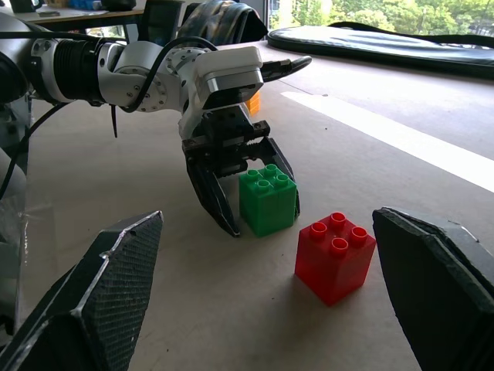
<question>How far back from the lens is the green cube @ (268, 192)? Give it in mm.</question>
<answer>206 mm</answer>
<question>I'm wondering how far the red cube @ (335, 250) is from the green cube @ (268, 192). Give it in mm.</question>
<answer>65 mm</answer>
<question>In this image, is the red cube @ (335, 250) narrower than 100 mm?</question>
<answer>yes</answer>
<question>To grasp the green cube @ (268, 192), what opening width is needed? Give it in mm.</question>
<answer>40 mm</answer>
